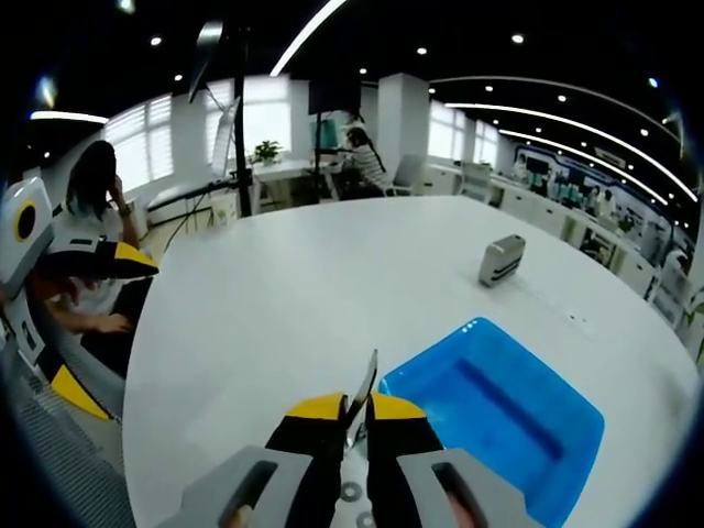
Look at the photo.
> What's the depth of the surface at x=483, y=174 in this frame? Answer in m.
About 2.25 metres.
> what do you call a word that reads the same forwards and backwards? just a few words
it's a palindrome
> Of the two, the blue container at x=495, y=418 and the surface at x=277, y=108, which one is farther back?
The surface at x=277, y=108.
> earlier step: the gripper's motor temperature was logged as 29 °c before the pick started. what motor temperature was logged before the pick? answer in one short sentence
it was logged as 29 °c.
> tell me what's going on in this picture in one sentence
a gripper holds a thin metal object over a white table with a blue tray and a small grey object on it, in an office with people sitting in the background.
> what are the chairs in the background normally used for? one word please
sitting
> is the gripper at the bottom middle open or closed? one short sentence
it's closed on a thin, shiny metal object.
